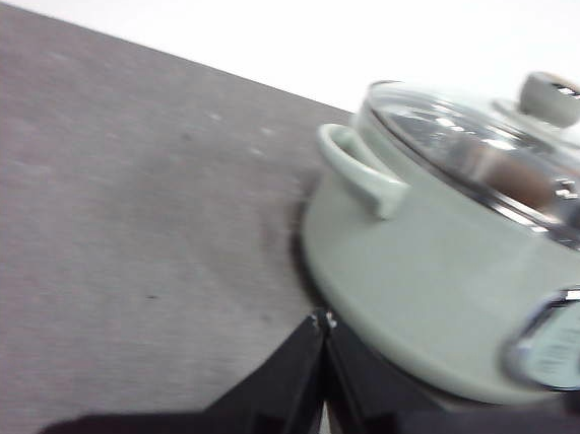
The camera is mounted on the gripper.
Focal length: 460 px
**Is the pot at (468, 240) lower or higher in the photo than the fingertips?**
higher

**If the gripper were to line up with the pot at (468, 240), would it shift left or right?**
right

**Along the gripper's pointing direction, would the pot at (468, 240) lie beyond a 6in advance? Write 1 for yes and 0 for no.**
0

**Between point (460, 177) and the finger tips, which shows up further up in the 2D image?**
point (460, 177)

